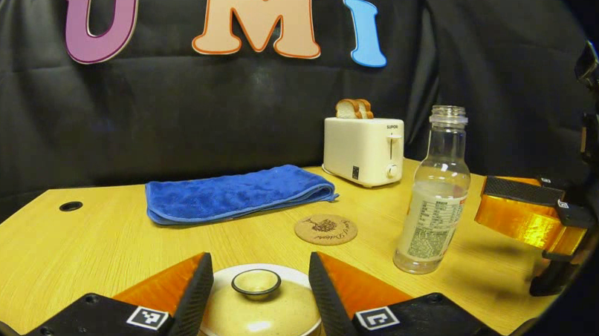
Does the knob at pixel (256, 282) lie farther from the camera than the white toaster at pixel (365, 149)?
no

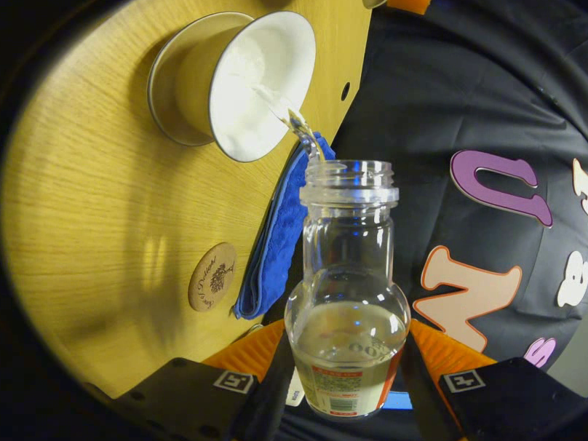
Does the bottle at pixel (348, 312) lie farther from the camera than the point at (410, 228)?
no

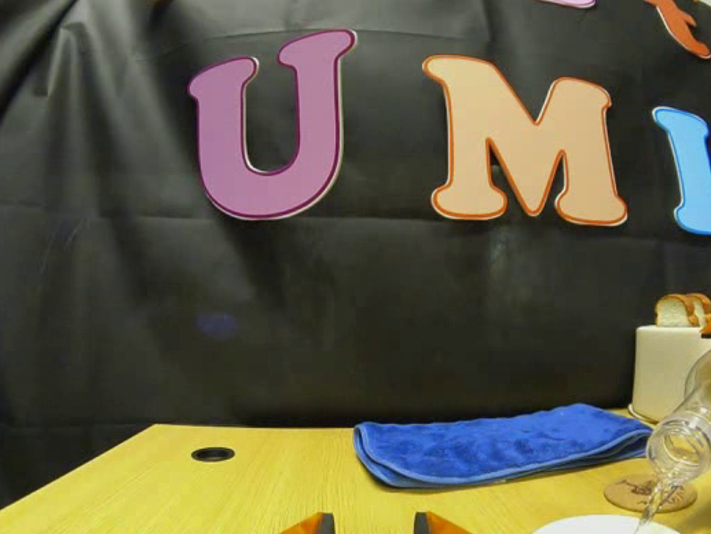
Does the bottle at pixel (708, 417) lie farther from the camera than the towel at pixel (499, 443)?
no

